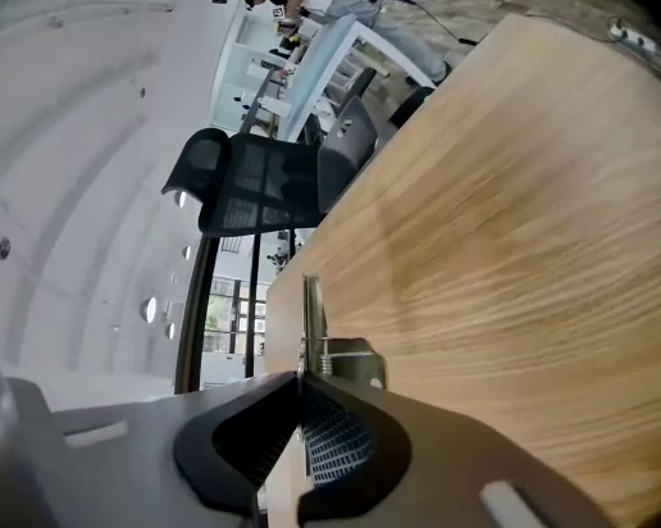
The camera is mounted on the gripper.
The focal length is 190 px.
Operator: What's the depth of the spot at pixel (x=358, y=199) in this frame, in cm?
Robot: 30.2 cm.
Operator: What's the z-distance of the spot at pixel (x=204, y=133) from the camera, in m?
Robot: 0.543 m.
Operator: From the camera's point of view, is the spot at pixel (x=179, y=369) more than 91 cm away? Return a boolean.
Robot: False
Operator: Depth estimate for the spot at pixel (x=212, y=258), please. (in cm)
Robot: 67.2 cm.
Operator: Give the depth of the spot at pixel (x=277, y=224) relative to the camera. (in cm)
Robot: 53.7 cm.
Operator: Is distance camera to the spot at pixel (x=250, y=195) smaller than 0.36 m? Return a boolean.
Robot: False
